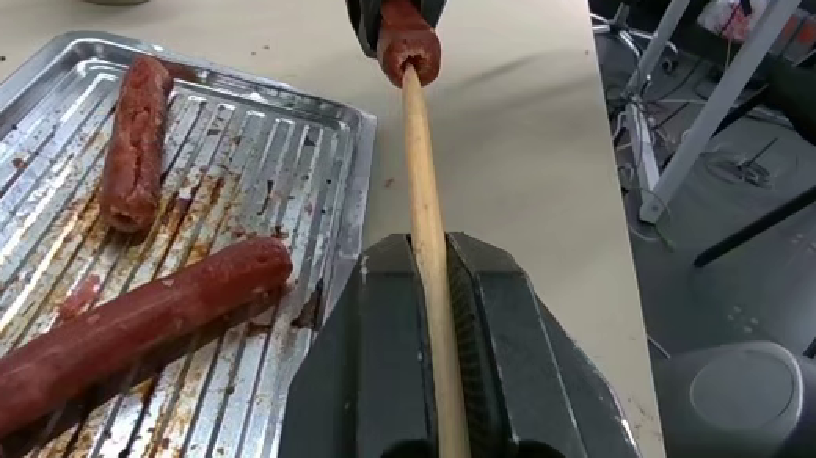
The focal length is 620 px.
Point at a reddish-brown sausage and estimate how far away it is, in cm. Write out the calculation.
Position in the image: (134, 167)
Opposite edges: (111, 141), (162, 147)
Apparent span = sqrt((162 - 111)^2 + (147 - 141)^2) = 51 px
Real span ≈ 1.7 cm
Distance = focal length * real span / apparent span = 620 * 1.7 / 51 = 20.7 cm
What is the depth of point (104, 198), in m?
0.20
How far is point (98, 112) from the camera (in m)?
0.25
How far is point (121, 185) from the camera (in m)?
0.20
